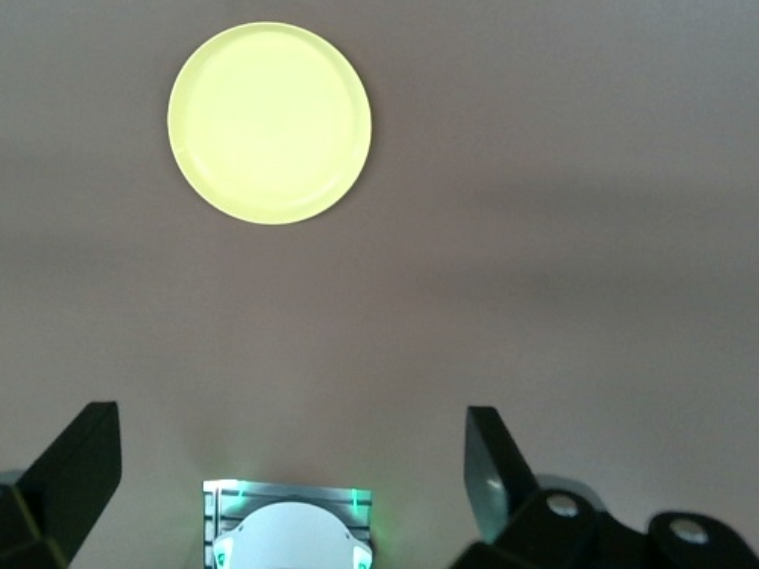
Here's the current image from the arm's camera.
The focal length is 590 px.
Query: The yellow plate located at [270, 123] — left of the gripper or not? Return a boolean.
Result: true
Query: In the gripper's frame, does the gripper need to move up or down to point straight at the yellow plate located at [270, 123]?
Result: up
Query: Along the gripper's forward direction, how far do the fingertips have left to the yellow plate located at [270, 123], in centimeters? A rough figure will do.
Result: 40
